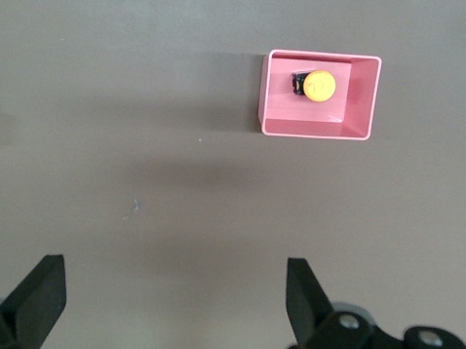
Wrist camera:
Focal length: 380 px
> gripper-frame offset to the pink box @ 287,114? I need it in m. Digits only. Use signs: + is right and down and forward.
(+0.137, -0.037, +0.400)
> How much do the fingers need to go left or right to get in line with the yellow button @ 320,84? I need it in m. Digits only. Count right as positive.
+0.156
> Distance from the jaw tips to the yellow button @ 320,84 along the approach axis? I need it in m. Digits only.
0.307
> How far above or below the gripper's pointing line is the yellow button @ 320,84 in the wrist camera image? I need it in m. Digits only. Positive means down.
-0.081
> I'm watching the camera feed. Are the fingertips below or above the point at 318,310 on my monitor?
above
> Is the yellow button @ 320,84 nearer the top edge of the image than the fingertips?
yes
